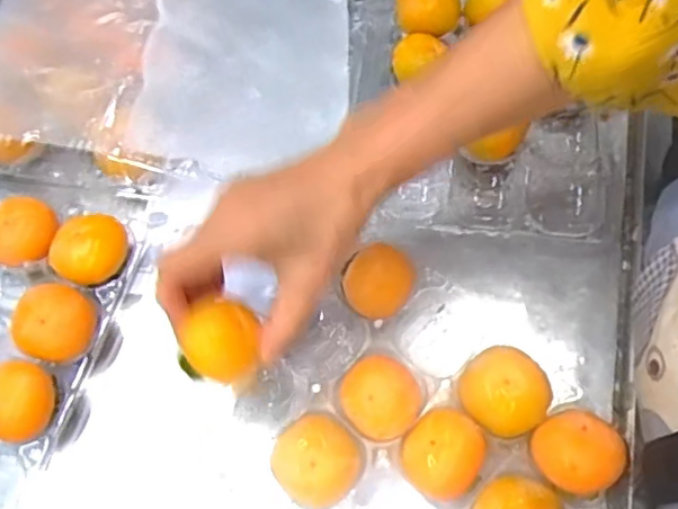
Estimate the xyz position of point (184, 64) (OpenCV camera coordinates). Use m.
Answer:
(-0.110, -0.135, 0.464)

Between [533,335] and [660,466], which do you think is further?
[533,335]

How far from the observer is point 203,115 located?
45.5 centimetres

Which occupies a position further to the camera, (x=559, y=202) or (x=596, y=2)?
(x=559, y=202)

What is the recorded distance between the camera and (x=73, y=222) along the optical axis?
433 mm

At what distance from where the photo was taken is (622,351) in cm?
41.9

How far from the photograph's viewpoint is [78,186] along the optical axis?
466mm

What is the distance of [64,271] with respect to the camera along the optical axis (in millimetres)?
429

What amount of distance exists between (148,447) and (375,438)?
15.2cm

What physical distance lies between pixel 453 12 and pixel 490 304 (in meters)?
0.227

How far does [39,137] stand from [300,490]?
0.294 metres

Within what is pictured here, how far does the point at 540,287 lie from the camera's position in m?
0.448

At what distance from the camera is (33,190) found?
468 millimetres

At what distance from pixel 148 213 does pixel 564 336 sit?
0.308 m

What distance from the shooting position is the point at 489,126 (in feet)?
1.121

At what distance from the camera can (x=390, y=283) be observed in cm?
40.3

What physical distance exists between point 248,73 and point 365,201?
18.5 cm

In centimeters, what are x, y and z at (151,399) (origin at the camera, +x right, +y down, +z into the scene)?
(-12.6, 9.7, 43.8)

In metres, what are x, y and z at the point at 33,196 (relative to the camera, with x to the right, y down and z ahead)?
(-0.221, -0.042, 0.470)

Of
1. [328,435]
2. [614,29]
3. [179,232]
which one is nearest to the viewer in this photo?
[614,29]

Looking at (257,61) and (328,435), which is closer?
(328,435)

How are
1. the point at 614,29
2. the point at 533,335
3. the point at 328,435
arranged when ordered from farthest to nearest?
the point at 533,335 → the point at 328,435 → the point at 614,29

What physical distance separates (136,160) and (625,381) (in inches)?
13.53
